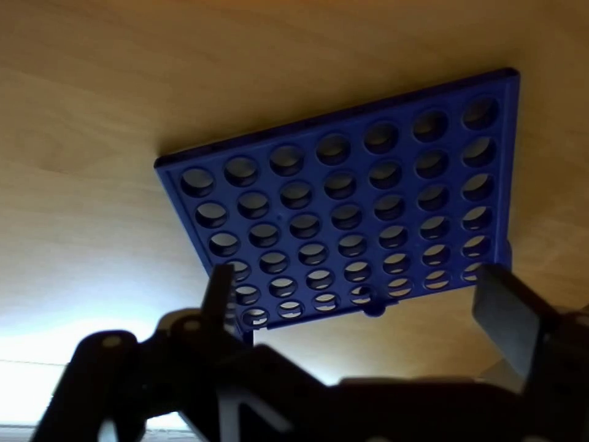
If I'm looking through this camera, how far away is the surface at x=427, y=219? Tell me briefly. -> The camera is separated from the surface at x=427, y=219 by 37.7 centimeters.
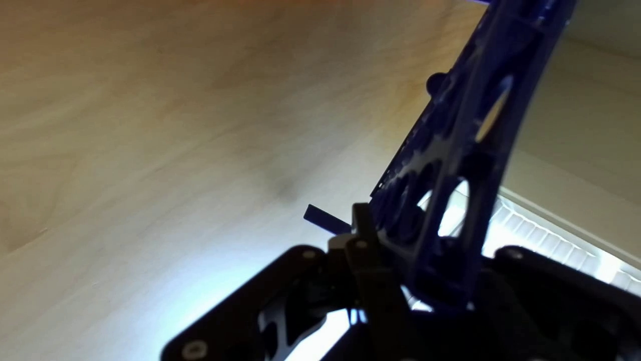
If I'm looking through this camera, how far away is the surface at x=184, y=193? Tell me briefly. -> The camera is separated from the surface at x=184, y=193 by 24.5 centimeters.
